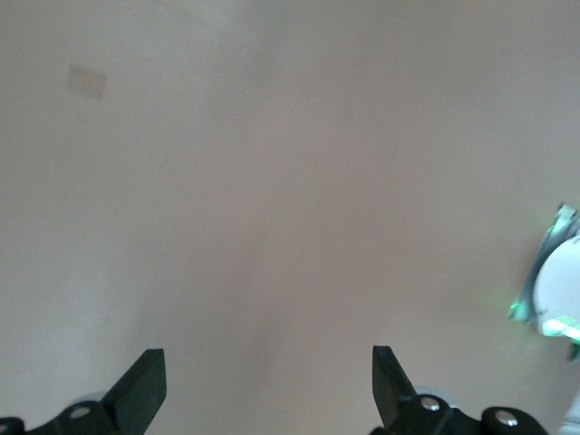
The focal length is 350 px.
> How far are the spot at 395,114 and the spot at 71,368 from each other? [cm]
44.8 centimetres.
> how about the spot at 71,368, is it farther than 68 centimetres from the camera
Answer yes or no.
No.
> Would you say the spot at 395,114 is behind the spot at 204,169, depth-wise, from the camera's view? Answer yes or no.
Yes.
> distance camera the spot at 565,33
[cm]
46.7 centimetres.
> The spot at 211,307 — depth? [cm]
39.0 centimetres.
> I'm trying to tell which is farther from the camera, the spot at 72,88 or the spot at 313,306.
The spot at 313,306.
